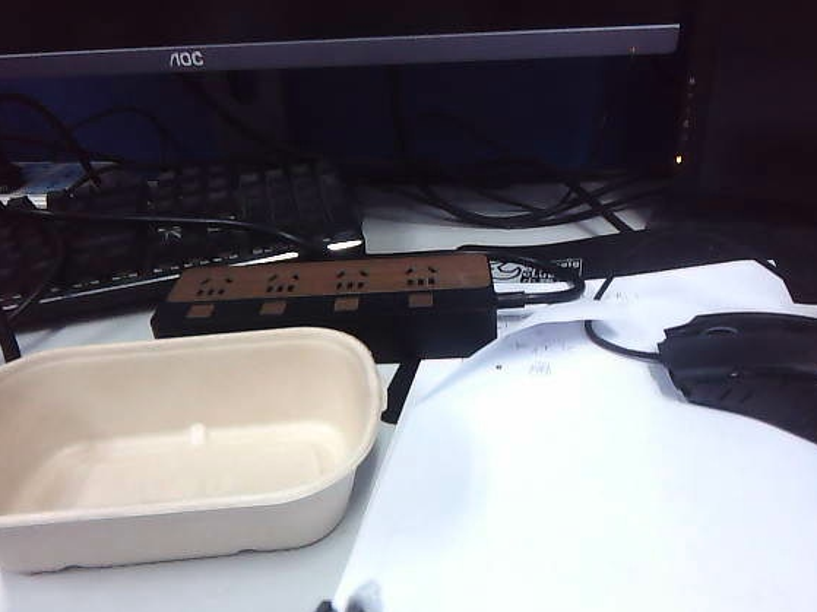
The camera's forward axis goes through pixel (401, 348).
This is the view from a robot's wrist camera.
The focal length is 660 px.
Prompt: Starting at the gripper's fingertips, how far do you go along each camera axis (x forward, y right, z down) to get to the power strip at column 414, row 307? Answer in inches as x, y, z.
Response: 10.7, 0.6, -2.4

